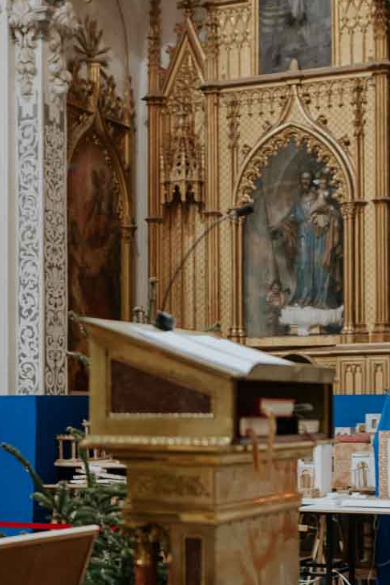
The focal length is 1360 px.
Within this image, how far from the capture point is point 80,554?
3289mm

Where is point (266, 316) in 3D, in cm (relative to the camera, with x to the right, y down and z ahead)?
(77, 27, 1499)

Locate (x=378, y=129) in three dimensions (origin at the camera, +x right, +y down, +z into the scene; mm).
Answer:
(1897, -1677, 14537)

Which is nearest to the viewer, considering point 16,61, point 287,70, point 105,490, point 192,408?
point 192,408

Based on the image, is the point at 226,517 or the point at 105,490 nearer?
the point at 226,517

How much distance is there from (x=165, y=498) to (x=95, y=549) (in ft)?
3.71

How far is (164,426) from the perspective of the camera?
2894 millimetres

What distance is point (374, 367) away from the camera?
14106mm

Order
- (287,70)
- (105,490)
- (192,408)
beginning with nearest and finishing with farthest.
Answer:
(192,408)
(105,490)
(287,70)

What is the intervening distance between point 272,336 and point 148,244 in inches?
73.3

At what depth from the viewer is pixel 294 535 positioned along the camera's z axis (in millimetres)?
3306

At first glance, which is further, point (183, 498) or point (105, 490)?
point (105, 490)

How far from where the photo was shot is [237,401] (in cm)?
294

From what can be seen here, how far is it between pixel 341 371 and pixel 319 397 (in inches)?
426

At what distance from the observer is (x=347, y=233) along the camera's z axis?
47.8ft

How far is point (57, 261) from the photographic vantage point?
41.4 ft

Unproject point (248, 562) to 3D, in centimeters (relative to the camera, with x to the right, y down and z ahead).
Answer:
(12, 61, 305)

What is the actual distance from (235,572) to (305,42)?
41.5ft

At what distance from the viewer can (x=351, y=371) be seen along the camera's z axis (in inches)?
557

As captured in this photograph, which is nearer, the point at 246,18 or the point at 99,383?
the point at 99,383

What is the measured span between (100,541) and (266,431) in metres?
1.23

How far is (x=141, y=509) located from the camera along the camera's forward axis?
292 cm

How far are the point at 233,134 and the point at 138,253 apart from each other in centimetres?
170
